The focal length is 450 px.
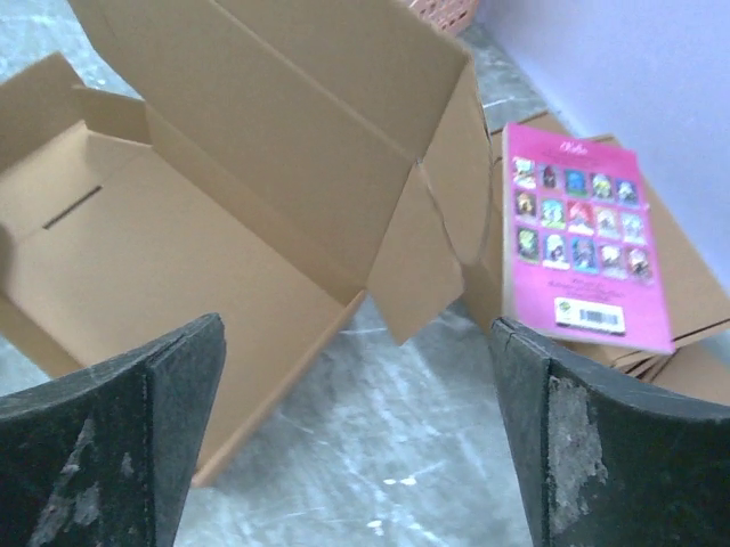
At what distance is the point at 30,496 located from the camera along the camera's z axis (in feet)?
0.22

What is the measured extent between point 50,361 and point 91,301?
7.3 centimetres

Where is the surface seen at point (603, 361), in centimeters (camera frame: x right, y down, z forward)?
(17.1, 6.8, 33.0)

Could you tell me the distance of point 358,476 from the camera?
0.35 meters

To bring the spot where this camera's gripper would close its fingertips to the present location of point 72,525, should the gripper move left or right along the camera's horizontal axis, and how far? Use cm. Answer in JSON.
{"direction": "left", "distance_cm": 4.9}

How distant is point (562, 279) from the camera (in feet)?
1.12

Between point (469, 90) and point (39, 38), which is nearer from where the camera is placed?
point (469, 90)

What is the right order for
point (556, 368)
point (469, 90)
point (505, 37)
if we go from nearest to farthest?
point (556, 368)
point (469, 90)
point (505, 37)

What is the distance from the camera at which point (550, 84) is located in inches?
23.35

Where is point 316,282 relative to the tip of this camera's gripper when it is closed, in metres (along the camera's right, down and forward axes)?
(-0.048, -0.006, 0.257)

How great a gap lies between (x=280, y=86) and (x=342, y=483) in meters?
0.29

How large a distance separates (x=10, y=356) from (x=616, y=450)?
440 millimetres

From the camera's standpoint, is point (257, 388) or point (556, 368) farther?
point (257, 388)

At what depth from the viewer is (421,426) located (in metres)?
0.38

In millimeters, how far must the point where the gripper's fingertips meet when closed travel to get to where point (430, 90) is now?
83

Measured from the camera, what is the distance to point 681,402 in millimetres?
74

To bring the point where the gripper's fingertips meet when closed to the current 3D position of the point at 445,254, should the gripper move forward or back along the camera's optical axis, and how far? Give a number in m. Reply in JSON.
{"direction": "forward", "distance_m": 0.046}

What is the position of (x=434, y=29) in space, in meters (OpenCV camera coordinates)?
(0.019, -0.075, 0.138)

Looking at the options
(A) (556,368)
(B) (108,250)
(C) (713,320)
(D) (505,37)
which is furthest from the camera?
(D) (505,37)

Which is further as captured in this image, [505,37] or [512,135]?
[505,37]

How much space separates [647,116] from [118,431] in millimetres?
578

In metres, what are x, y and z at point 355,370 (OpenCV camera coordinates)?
(-0.016, 0.088, 0.391)

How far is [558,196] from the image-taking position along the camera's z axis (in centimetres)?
37.9

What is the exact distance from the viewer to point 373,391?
0.39 metres

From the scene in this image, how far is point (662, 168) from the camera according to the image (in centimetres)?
50.4

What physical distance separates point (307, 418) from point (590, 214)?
29.0 centimetres

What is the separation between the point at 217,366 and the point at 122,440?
0.06m
